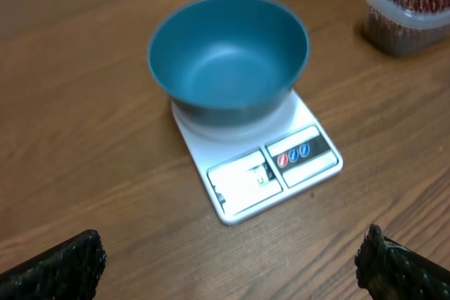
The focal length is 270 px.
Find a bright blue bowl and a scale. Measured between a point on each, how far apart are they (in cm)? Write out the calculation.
Bright blue bowl: at (229, 49), depth ≈ 35.8 cm
Scale: at (262, 159), depth ≈ 30.8 cm
Gap across the image ≈ 14.8 cm
Depth gap = 35.8 − 30.8 = 5.0 cm
Distance = √(gap across the image² + depth gap²) = √(14.8² + 5.0²) = 15.6 cm
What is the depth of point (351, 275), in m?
0.265
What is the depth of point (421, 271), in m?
0.068
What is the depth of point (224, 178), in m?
0.300
